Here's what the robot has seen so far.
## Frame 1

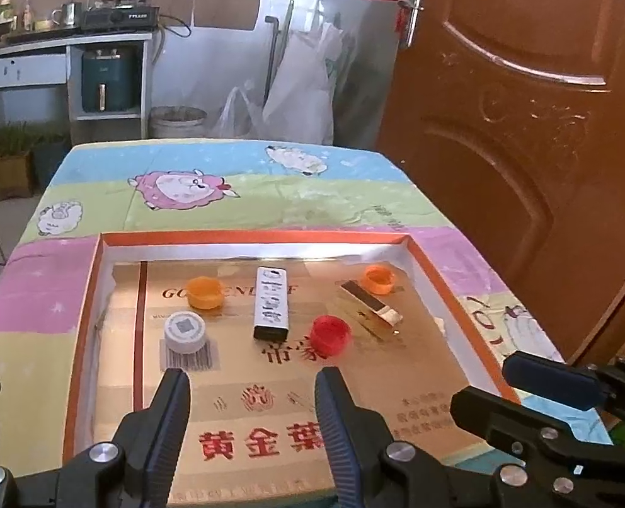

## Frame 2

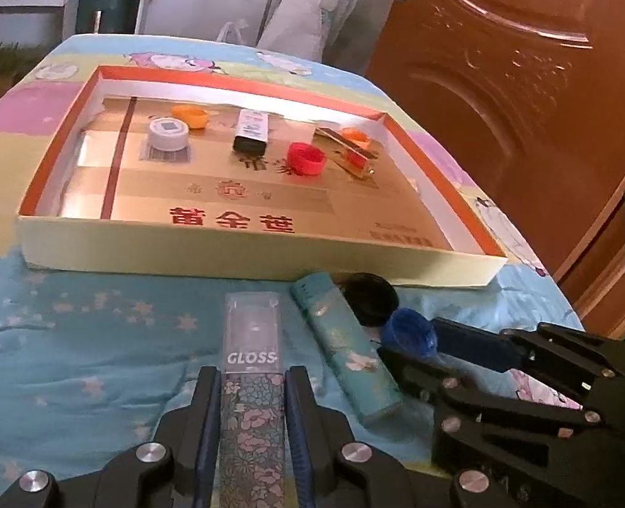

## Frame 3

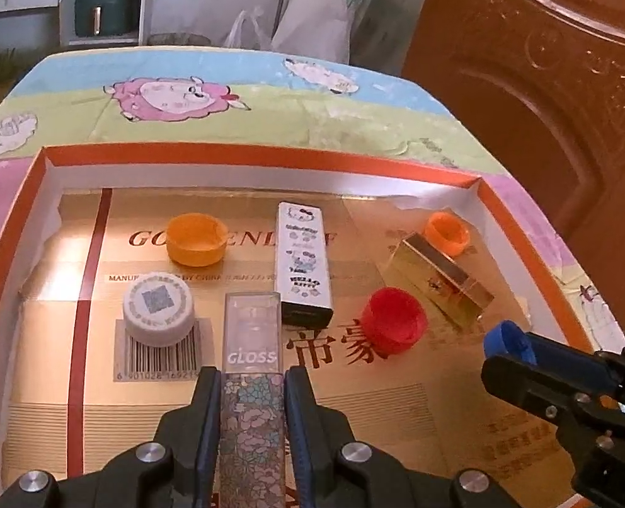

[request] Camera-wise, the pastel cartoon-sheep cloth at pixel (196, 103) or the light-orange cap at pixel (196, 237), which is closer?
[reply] The light-orange cap
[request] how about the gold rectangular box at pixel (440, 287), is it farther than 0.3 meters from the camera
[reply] No
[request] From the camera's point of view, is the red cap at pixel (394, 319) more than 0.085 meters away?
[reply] Yes
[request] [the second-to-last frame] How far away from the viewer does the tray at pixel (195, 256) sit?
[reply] 0.177 meters
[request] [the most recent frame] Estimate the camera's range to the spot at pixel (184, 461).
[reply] 0.069 meters
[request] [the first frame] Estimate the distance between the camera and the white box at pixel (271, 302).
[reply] 0.296 meters
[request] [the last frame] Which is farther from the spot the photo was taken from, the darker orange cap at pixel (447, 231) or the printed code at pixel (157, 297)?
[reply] The darker orange cap
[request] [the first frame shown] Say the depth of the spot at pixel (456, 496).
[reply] 0.068 meters
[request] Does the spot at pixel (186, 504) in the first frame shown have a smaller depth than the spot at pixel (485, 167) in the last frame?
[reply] Yes
